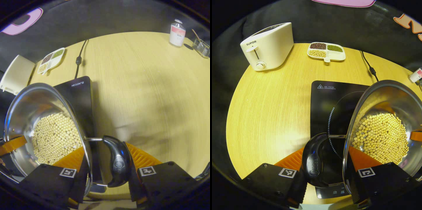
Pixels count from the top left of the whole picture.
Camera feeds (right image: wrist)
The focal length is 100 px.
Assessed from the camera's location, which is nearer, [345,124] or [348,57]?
[345,124]

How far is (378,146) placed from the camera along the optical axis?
0.152 meters

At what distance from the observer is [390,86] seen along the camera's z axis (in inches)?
5.10

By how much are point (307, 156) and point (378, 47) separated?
1.875 feet

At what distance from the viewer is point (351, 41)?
32.9 centimetres

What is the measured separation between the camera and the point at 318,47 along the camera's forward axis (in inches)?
12.80

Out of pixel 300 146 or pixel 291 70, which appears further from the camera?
pixel 291 70

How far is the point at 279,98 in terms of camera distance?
0.792ft

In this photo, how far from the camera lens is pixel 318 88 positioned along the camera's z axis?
0.213m

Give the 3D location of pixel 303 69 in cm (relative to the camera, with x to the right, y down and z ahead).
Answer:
(-4.7, -13.4, 28.7)

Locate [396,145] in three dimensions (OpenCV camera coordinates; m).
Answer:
(0.192, 0.116, 0.146)

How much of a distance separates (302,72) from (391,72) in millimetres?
442

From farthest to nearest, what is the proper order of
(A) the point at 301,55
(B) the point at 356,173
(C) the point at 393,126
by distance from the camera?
(A) the point at 301,55 → (C) the point at 393,126 → (B) the point at 356,173

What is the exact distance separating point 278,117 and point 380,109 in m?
0.248

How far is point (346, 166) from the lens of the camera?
76 mm

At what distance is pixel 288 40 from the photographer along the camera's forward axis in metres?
0.242

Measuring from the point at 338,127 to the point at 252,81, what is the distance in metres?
0.315
